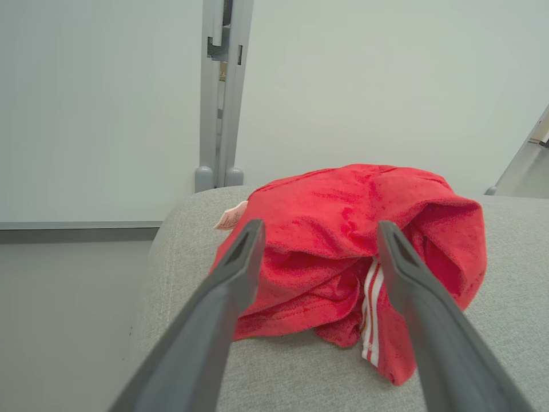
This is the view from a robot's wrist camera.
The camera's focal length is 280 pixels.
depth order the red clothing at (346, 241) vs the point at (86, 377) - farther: the point at (86, 377)
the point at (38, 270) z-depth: 64.7 cm
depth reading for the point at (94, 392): 47.8 cm
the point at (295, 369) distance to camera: 20.9 cm
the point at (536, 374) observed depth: 21.4 cm
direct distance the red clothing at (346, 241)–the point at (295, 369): 10.8 cm
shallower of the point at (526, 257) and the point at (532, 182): the point at (526, 257)
